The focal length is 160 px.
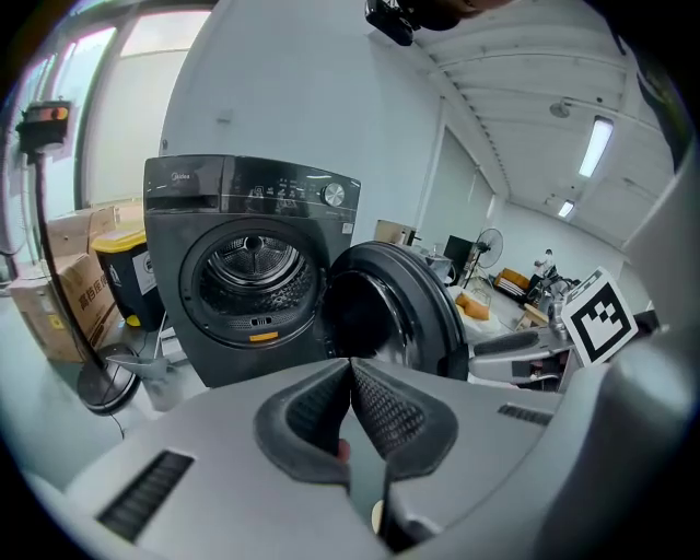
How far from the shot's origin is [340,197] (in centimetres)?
47.0

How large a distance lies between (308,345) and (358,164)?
1.395 meters

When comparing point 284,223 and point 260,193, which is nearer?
point 260,193

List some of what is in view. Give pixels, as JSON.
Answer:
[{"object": "machine", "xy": [246, 272]}]

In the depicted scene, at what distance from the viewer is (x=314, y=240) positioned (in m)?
0.504

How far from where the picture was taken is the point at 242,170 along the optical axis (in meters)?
0.315

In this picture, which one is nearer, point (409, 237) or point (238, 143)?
point (238, 143)

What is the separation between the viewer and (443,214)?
8.280ft

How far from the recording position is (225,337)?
1.629 feet

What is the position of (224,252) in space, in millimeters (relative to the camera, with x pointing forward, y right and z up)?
(437, -377, 72)

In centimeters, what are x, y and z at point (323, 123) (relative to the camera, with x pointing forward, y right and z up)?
(95.4, -18.1, 112.4)

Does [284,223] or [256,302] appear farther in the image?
[256,302]

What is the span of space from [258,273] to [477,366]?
61.8 centimetres

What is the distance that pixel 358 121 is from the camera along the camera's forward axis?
1.064 meters

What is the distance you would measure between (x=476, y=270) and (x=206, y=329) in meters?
5.651

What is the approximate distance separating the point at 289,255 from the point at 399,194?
1548 millimetres

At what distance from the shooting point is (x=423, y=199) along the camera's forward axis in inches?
72.01

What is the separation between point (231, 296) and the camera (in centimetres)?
50.8
